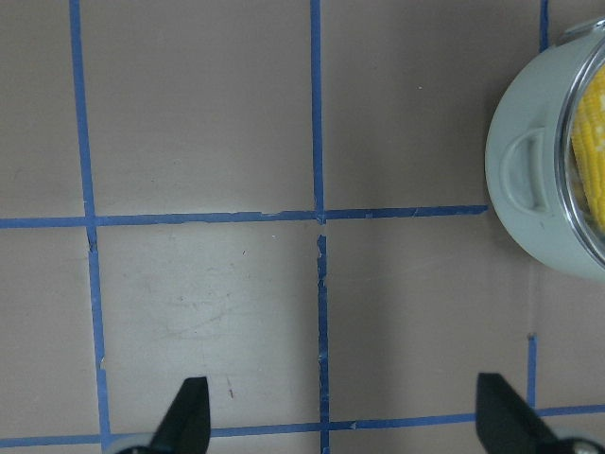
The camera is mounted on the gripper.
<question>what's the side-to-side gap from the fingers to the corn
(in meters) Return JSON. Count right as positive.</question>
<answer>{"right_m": 0.241}</answer>
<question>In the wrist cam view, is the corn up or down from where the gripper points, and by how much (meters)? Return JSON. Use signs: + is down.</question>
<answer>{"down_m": -0.125}</answer>
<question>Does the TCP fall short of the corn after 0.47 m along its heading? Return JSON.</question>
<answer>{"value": false}</answer>
